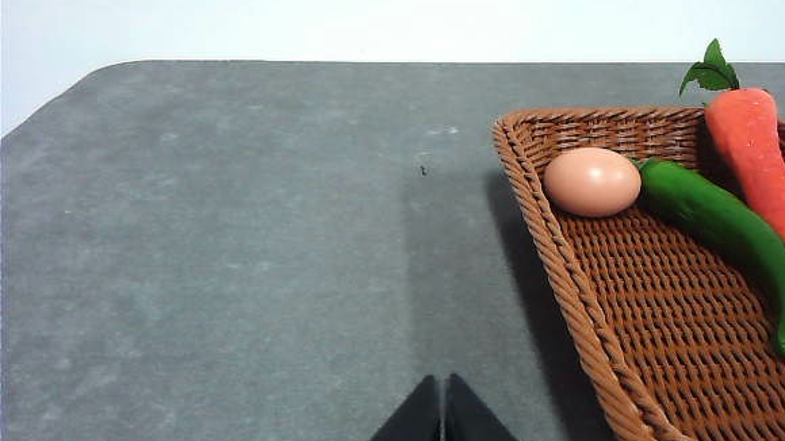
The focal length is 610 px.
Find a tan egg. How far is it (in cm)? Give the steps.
Pixel: (592, 181)
Opposite edges: (591, 148), (591, 217)
Apparent size = 217 − 148 = 69 px
Actual size ≈ 4.4 cm
Depth = focal length × actual size ÷ apparent size = 610 × 4.4 ÷ 69 = 38.9 cm
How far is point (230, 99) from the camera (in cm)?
60.2
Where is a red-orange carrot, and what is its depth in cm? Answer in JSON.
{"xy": [765, 169], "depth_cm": 36.5}
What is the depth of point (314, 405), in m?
0.276
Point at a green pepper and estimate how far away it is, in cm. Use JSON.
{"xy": [731, 237], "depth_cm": 34.8}
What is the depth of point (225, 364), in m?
0.296
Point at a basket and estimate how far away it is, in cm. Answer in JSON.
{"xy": [677, 365], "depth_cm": 28.5}
